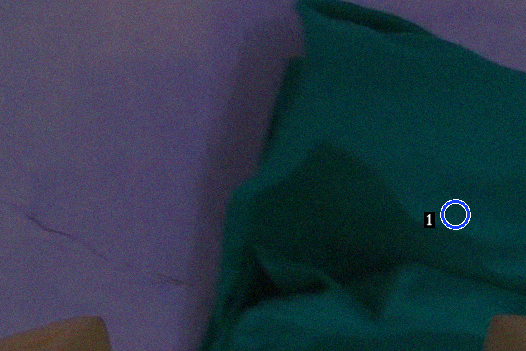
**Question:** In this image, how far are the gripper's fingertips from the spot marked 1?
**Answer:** The spot marked 1 is 0.086 metres away.

